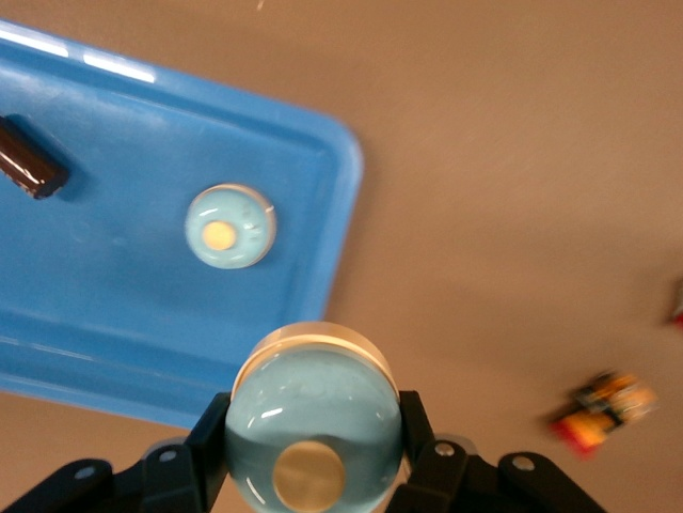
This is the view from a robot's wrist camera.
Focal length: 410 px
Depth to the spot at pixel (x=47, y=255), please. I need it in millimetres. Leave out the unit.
329

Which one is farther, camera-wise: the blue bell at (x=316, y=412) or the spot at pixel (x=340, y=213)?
spot at pixel (x=340, y=213)

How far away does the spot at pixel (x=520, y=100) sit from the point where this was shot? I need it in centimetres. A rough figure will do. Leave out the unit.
31

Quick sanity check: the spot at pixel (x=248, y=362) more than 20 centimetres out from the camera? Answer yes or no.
No.

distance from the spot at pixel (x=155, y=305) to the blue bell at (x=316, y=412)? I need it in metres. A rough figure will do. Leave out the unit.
0.27

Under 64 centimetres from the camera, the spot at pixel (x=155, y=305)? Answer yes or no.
Yes.

